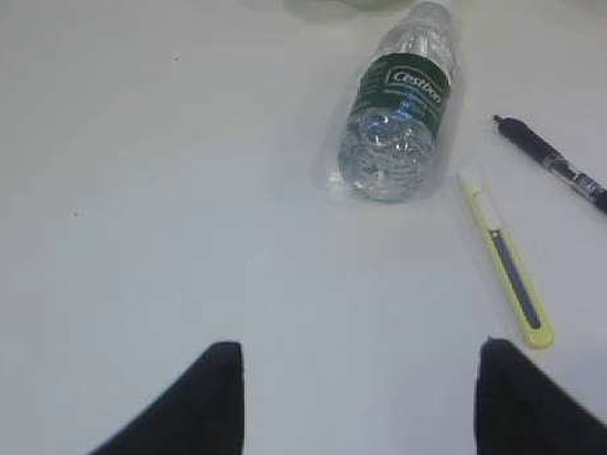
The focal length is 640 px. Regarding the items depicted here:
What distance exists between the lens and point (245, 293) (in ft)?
1.279

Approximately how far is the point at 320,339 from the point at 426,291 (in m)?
0.069

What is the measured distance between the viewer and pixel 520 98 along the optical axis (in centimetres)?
45.7

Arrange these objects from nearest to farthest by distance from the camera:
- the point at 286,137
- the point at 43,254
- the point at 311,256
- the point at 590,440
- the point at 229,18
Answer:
the point at 590,440, the point at 311,256, the point at 43,254, the point at 286,137, the point at 229,18

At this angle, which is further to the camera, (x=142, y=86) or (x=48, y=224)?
(x=142, y=86)

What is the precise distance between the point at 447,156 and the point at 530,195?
6.2 cm

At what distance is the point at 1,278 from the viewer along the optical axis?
0.420 m

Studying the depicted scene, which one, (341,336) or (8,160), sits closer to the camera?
(341,336)

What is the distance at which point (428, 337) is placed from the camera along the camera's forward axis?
35.7 cm

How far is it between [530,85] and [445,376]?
241mm

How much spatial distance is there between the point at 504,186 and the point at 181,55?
286 millimetres

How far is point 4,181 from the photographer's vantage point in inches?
18.53

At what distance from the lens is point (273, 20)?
0.547 meters

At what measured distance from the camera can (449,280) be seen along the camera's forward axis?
1.235ft

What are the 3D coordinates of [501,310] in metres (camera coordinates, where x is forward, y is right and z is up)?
(0.360, 0.113, -0.047)

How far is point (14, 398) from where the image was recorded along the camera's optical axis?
37.0 cm

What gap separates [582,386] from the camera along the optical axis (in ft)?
1.078

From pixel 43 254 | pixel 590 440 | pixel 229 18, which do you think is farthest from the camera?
pixel 229 18

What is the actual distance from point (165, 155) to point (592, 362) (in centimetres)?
31.1

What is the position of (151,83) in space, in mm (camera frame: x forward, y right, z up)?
(516, -120, 114)

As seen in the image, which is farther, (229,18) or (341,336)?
(229,18)

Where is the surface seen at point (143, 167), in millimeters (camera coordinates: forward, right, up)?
(463, -113, 43)

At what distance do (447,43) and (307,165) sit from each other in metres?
0.132
